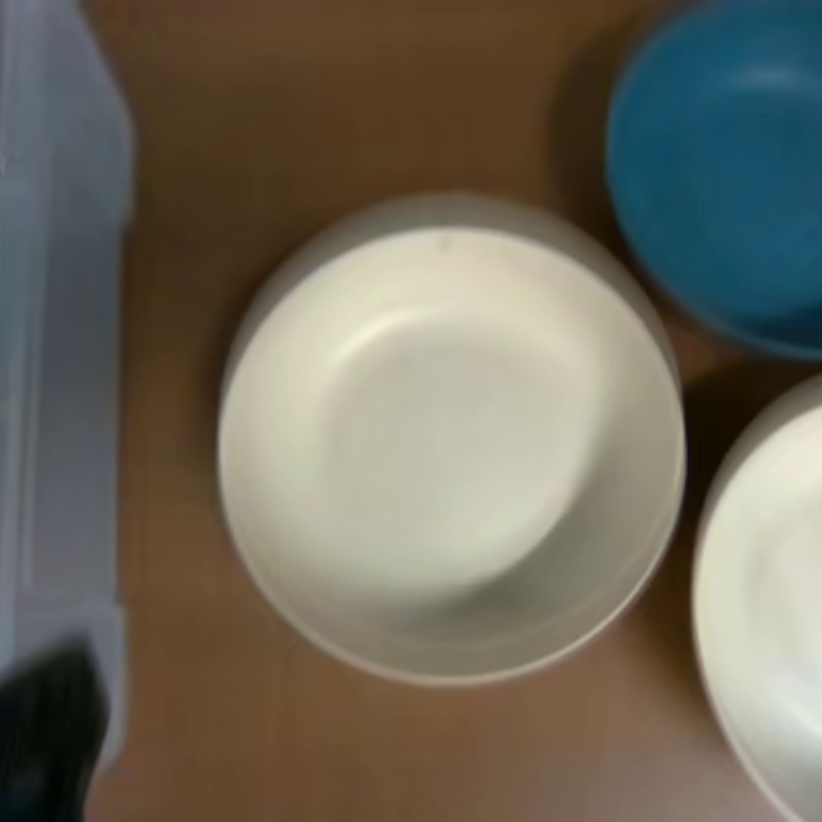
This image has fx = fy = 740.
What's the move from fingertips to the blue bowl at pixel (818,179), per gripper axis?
right 200 millimeters, up 16 millimeters, forward 362 millimeters
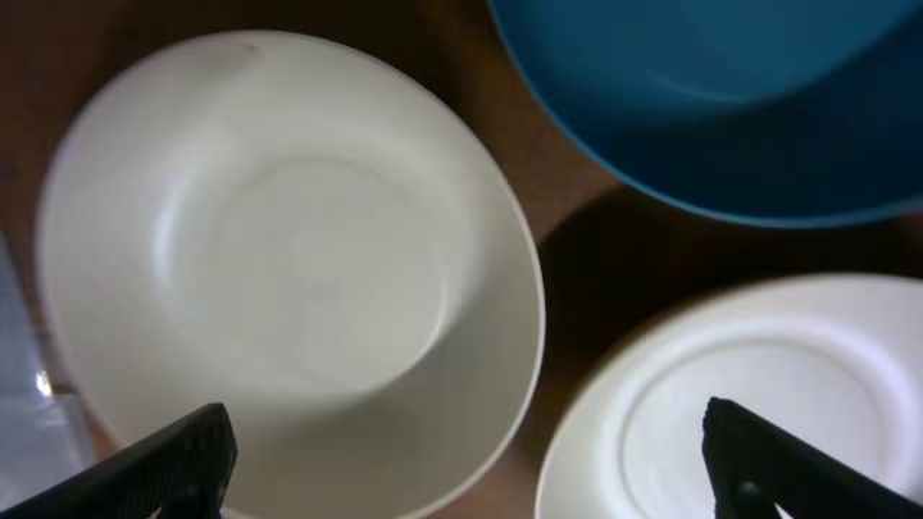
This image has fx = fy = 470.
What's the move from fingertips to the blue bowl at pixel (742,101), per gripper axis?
right 111 millimeters, up 51 millimeters, forward 121 millimeters
